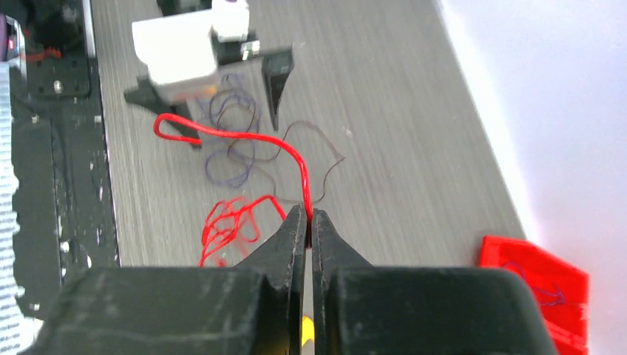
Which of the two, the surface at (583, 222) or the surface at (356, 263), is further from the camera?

The surface at (583, 222)

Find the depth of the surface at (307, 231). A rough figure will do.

0.12 m

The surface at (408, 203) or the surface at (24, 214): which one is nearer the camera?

The surface at (24, 214)

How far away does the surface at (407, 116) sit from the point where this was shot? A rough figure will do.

0.63 m

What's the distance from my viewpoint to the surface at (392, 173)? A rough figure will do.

0.58 m

